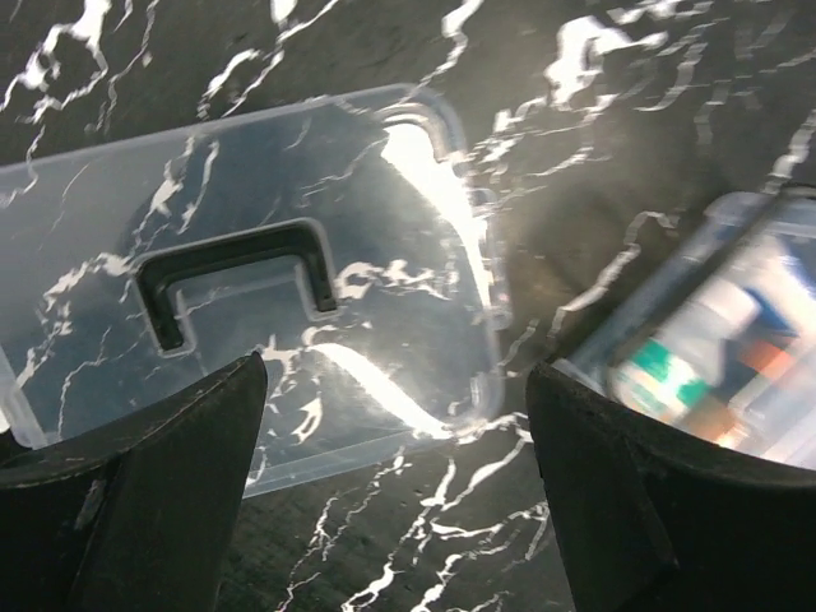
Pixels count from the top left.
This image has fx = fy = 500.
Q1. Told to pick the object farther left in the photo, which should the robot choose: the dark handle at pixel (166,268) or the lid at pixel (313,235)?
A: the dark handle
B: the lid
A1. A

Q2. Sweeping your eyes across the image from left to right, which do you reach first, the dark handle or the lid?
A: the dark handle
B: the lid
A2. A

